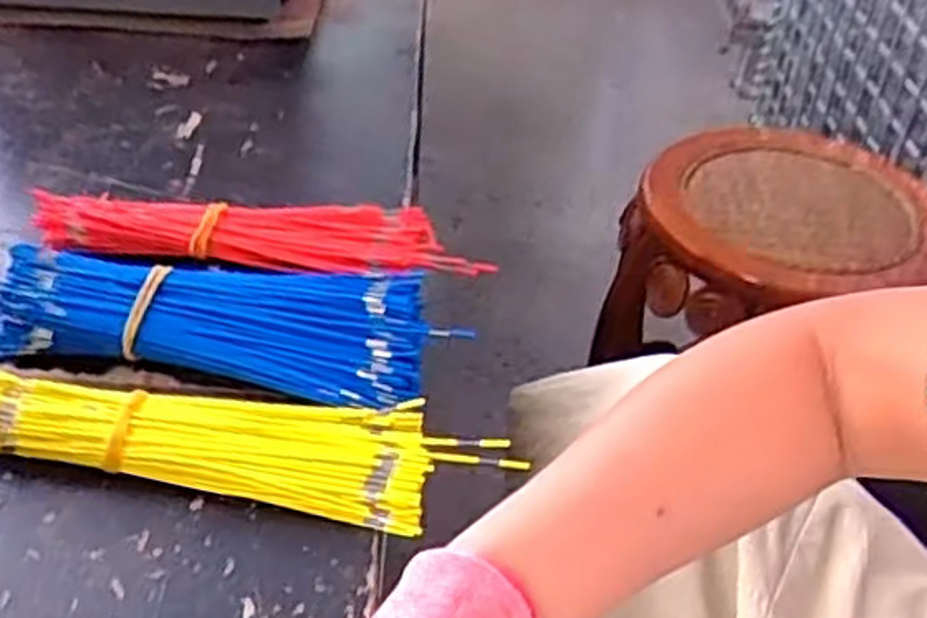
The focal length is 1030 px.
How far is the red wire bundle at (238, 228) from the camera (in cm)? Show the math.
Edge pixels: (43, 243), (490, 263)
Actual size ~ 28.5 cm
Size in the image = sqrt((490 - 43)**2 + (263 - 243)**2) = 447 px
Distance = focal length * actual size / size in the image = 1030 * 28.5 / 447 = 65.7 cm
